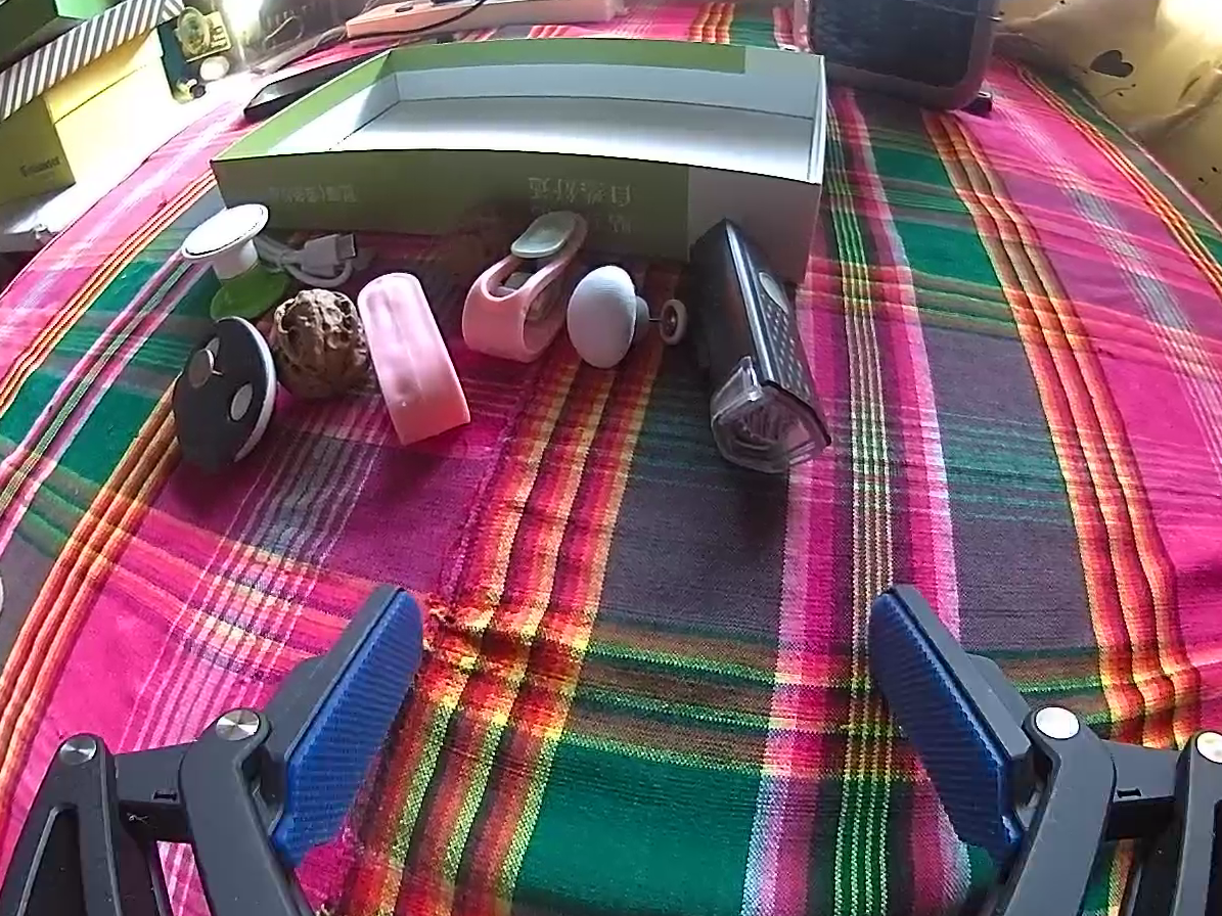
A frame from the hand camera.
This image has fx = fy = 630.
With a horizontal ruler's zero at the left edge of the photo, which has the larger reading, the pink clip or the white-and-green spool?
The pink clip.
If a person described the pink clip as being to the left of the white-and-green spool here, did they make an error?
Yes.
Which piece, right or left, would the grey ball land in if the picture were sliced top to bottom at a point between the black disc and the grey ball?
Right.
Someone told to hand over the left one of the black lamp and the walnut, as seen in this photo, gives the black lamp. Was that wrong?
Yes.
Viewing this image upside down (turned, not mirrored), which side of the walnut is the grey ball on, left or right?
Left.
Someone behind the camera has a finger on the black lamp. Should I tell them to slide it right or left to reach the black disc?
Left.
